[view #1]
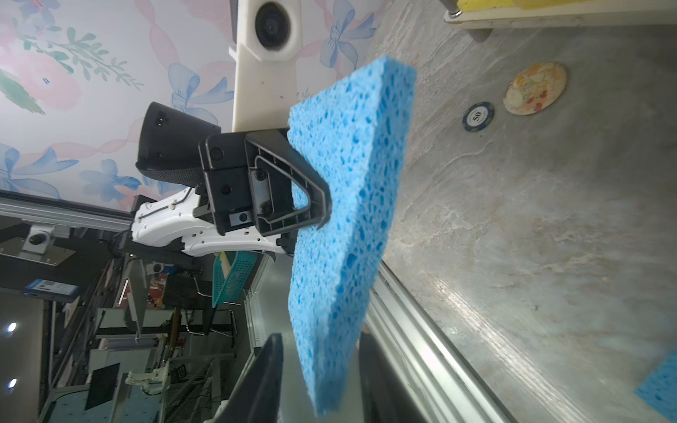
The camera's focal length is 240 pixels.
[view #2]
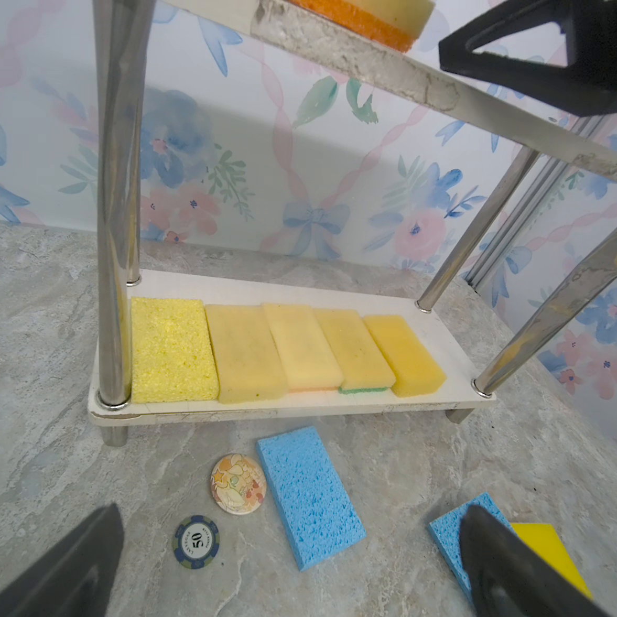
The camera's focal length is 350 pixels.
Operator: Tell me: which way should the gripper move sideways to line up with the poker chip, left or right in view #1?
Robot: right
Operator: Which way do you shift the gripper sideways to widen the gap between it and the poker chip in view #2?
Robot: right
